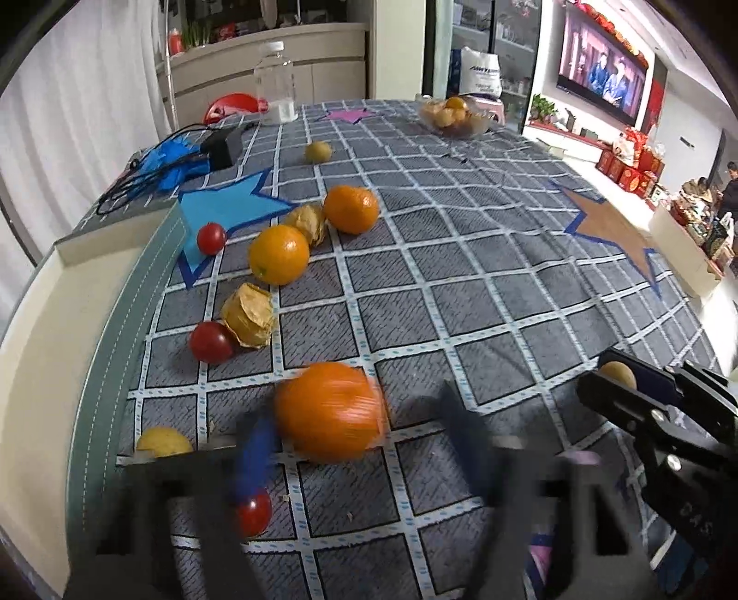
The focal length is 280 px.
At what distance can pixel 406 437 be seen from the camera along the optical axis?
0.112 meters

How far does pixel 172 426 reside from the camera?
0.362ft

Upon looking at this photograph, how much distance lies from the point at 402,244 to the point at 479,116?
1.058ft

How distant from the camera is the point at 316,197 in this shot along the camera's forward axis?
0.737 ft

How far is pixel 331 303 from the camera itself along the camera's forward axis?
155 millimetres

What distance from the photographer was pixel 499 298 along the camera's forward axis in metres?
0.157

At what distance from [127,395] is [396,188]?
0.258m

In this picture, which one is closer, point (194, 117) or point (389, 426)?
point (389, 426)

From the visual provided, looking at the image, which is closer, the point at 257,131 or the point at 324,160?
the point at 324,160

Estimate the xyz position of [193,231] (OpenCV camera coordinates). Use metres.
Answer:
(-0.142, -0.070, 0.201)

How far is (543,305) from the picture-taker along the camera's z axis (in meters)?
0.154

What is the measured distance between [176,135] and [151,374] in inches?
18.68

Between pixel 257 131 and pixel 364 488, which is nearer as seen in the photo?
pixel 364 488

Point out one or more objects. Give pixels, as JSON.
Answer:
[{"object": "empty tray", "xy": [42, 342]}]

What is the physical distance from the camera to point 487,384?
0.125 m

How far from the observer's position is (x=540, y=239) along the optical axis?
0.195 metres

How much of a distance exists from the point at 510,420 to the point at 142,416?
18.8cm

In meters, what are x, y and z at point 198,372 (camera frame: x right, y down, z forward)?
(-0.086, 0.030, 0.129)
